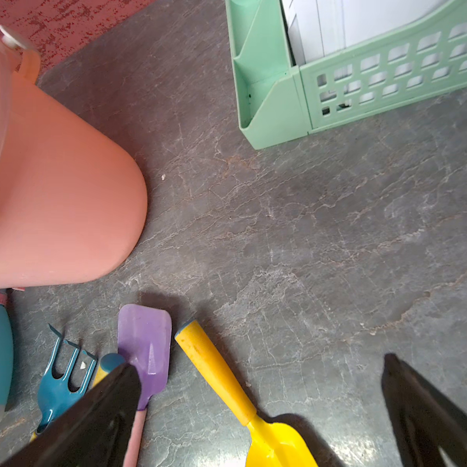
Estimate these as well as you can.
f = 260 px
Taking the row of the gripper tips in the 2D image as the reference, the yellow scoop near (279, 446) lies below it.
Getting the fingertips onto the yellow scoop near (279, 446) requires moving 2 cm right, 18 cm down and 7 cm forward.
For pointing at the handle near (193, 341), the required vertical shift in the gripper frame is down.
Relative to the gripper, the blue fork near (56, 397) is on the left.
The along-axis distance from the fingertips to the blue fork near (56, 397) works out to 14 cm.
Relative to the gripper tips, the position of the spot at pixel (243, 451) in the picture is lower.
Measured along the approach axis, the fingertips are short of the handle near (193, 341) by 12 cm.
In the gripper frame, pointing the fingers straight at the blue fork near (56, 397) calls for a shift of 25 cm left and 23 cm down.
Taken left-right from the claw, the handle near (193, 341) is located 6 cm left.
